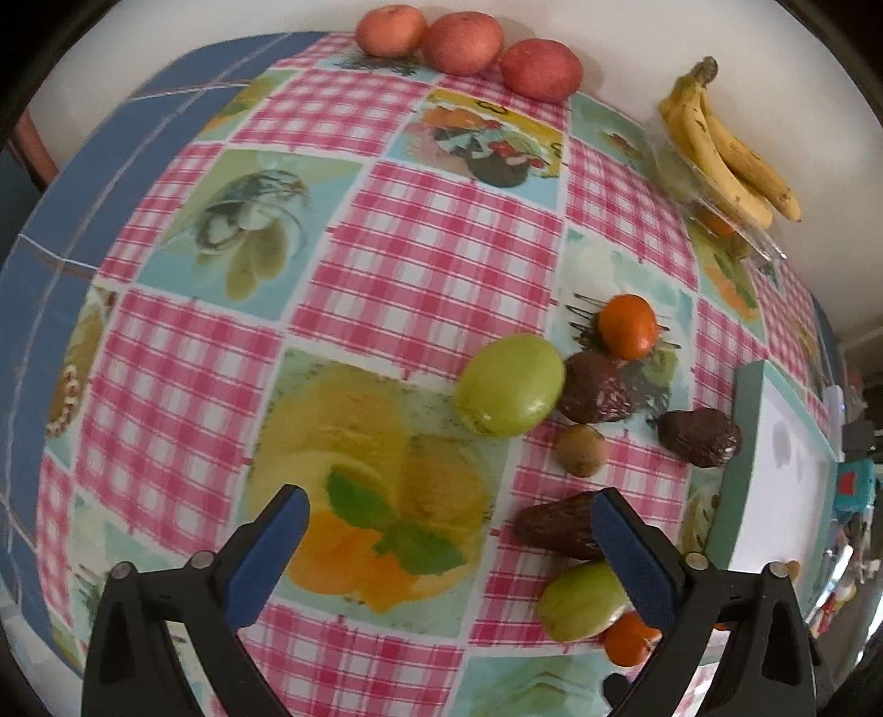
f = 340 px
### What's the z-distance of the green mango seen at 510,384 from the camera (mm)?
roughly 127 mm

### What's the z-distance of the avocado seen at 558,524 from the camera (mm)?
roughly 131 mm

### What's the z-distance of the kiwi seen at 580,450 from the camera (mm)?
roughly 143 mm

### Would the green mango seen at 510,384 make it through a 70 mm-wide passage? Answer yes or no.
yes

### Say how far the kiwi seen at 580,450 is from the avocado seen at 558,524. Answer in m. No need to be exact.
roughly 0.03 m

